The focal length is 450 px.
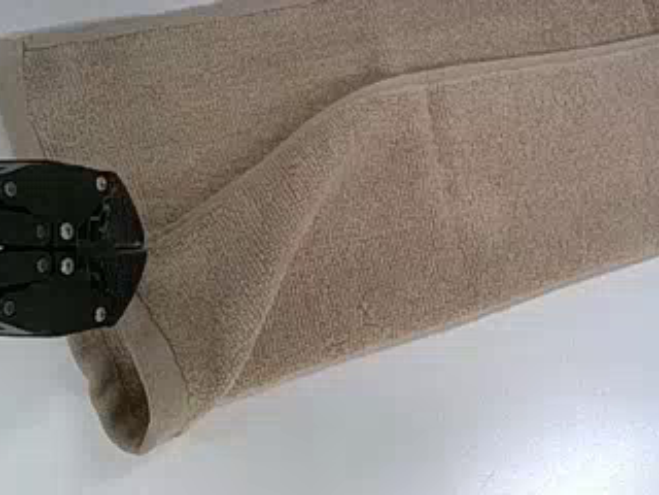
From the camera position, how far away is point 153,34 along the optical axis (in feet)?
0.728

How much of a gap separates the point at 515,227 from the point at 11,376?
27.4 cm

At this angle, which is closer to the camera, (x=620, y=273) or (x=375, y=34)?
(x=375, y=34)

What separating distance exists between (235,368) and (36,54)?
18.3 cm

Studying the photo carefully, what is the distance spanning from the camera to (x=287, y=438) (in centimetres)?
22.6

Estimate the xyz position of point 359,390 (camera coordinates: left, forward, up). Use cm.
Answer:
(-1.5, 23.7, -7.5)

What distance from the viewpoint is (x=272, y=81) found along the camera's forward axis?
0.236 meters

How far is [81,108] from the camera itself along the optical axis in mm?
210

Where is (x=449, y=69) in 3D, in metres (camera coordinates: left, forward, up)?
(-0.069, 0.263, 0.103)

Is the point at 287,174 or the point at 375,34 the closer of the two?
the point at 287,174

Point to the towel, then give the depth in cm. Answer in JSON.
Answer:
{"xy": [470, 194], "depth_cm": 26.1}

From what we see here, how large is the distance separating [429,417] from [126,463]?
0.156 metres

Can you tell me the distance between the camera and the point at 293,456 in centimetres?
22.6

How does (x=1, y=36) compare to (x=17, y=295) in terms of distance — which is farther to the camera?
(x=1, y=36)

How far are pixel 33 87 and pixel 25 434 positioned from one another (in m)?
0.165

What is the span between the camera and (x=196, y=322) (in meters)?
0.218

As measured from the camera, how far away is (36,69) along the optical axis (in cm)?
20.6

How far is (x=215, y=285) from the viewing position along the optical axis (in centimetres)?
22.2
